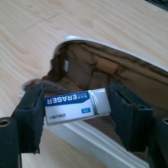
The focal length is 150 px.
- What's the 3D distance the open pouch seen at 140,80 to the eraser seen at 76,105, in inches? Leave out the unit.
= 5.2
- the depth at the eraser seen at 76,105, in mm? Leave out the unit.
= 88
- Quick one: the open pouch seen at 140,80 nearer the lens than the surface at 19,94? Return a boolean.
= True
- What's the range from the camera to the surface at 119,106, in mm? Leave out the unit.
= 83
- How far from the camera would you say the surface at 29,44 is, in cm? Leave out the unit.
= 31.6
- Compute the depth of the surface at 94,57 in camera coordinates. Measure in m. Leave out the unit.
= 0.203
